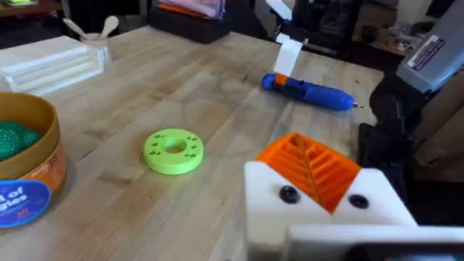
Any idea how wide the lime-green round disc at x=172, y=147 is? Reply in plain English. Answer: 87 mm or so.
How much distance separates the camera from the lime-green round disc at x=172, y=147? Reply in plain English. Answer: Maybe 417 mm.
